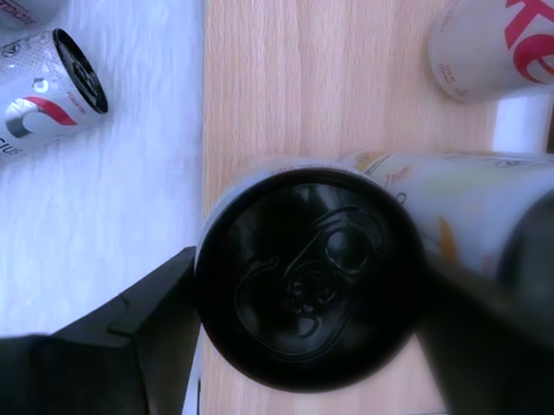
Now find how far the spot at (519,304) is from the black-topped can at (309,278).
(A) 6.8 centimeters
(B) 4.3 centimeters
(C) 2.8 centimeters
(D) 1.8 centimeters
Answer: B
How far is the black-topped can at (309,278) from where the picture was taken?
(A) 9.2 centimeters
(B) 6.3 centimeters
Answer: A
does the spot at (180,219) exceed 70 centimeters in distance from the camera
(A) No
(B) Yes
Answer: A
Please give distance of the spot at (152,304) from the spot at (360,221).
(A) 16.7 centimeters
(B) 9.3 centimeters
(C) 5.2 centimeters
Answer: C
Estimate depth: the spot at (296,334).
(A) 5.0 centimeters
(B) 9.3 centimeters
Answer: B
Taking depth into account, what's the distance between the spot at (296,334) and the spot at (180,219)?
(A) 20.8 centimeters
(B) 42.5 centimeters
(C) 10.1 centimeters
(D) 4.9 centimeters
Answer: A
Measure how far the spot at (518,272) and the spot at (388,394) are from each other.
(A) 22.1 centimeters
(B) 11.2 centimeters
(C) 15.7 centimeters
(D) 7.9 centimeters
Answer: A
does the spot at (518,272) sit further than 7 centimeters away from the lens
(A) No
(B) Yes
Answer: B
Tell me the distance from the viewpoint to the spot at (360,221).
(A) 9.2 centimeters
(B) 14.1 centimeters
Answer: A
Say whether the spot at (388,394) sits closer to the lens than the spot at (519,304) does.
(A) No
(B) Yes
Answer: A
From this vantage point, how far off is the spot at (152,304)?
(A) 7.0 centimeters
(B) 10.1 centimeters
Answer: A
